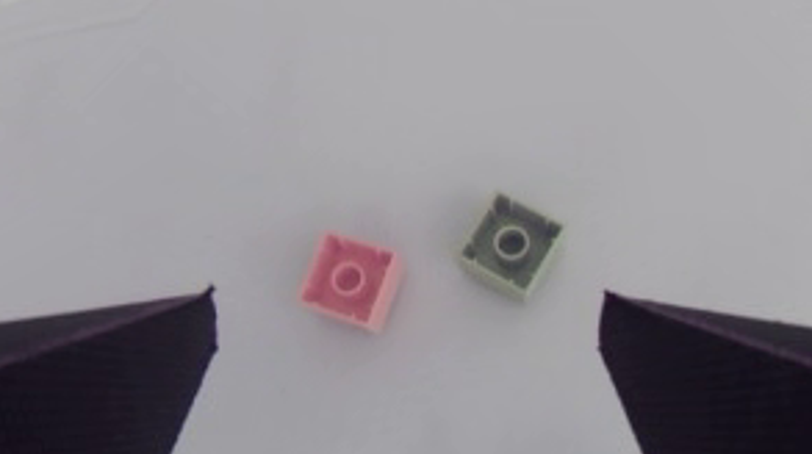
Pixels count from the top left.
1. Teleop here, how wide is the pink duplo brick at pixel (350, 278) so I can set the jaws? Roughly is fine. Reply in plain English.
About 0.04 m, judging by the image.
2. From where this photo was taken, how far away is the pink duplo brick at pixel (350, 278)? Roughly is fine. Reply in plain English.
Roughly 0.25 m from the viewpoint.
